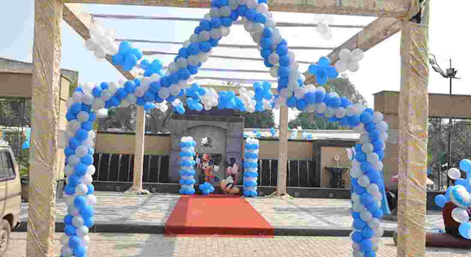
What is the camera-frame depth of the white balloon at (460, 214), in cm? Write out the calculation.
Edge pixels: (451, 215), (468, 215)
Physical size across the line of sight ≈ 29.1 cm
Size in the image = 468 − 451 = 17 px
Focal length ≈ 420 px
Depth = focal length × physical size / size in the image = 420 × 29.1 / 17 = 718.9 cm
